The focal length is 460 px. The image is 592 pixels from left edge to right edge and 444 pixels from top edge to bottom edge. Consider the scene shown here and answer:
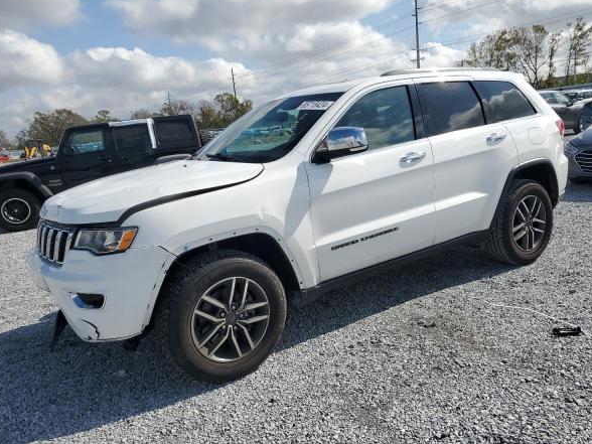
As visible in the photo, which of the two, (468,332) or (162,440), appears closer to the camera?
(162,440)

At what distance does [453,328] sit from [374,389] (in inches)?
37.2

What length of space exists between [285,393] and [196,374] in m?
0.53

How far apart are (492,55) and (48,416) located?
5792 cm

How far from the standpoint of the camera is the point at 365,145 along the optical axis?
9.91 feet

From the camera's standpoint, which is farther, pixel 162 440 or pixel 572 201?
pixel 572 201

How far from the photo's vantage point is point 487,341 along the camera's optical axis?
3.03 m

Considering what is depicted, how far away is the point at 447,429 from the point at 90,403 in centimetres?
204

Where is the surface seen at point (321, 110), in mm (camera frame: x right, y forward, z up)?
(181, 3241, 788)

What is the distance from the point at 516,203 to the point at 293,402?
272 cm

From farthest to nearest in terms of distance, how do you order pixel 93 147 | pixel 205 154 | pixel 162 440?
pixel 93 147
pixel 205 154
pixel 162 440

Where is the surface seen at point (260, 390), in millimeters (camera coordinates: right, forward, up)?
(-214, 2732, -1006)

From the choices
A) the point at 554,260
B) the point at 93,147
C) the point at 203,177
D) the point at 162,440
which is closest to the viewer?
the point at 162,440

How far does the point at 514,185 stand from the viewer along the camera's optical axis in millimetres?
4117

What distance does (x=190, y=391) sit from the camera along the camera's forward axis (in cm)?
279

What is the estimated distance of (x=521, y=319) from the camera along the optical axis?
3.28 meters

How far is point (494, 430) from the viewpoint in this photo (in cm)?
219

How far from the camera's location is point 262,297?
2849 mm

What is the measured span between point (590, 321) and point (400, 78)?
2.23 metres

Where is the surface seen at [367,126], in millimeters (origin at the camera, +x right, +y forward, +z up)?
(526, 3353, 698)

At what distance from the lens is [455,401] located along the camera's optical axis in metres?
2.44

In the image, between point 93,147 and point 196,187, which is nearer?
point 196,187

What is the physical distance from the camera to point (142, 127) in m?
8.99
